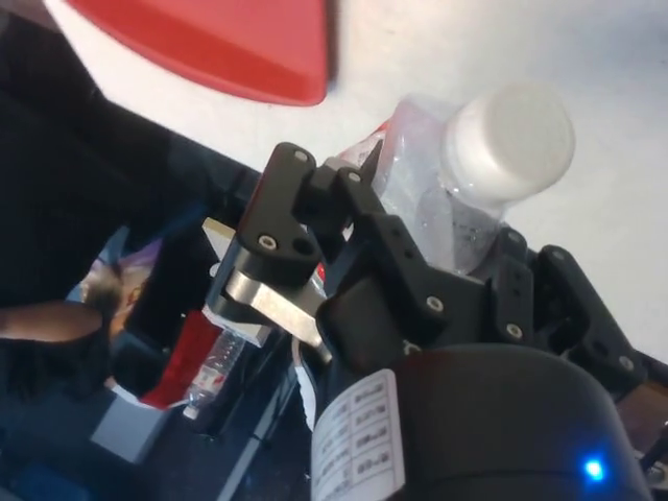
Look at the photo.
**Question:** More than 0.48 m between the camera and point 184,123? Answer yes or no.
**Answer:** yes

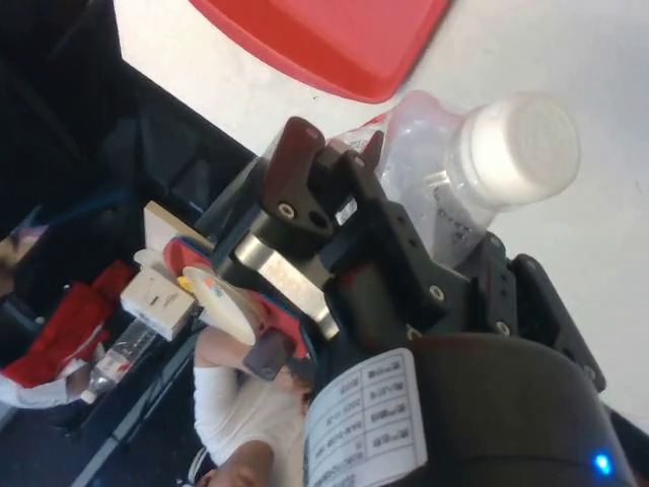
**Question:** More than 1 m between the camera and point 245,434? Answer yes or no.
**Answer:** yes

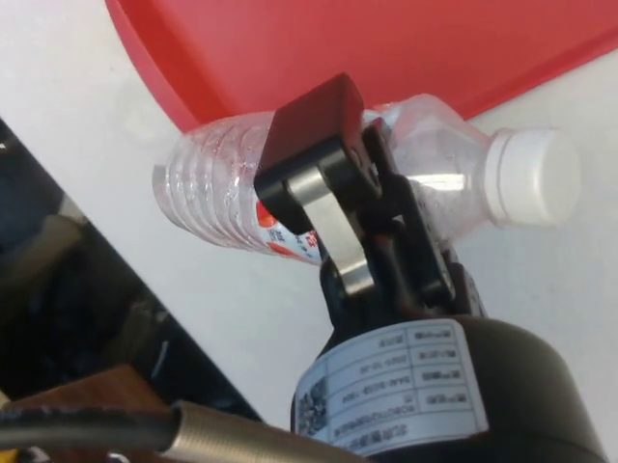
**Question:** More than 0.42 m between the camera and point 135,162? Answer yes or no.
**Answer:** yes

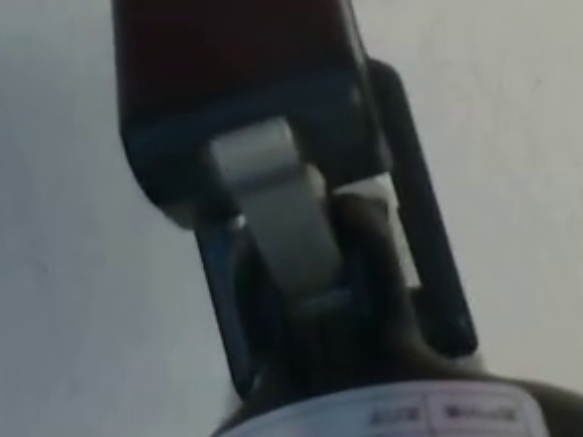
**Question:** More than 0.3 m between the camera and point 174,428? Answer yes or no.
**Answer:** yes

